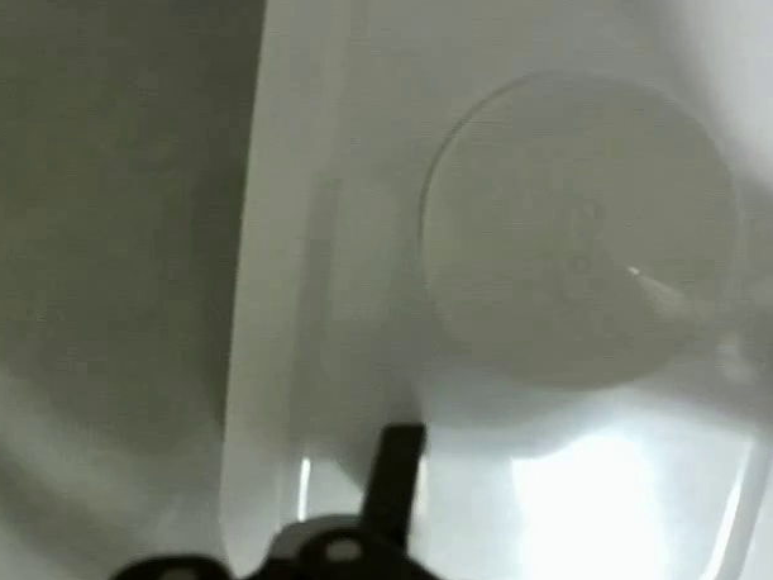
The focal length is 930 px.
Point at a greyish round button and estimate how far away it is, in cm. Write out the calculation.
Location: (583, 232)
Edge pixels: (420, 223), (744, 241)
Size in the image = sqrt((744 - 420)**2 + (241 - 223)**2) = 324 px
Actual size ~ 6.3 cm
Distance from the camera = focal length * actual size / size in the image = 930 * 6.3 / 324 = 18.1 cm
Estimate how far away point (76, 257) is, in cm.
18.4
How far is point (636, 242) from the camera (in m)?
0.179
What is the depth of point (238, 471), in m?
0.179
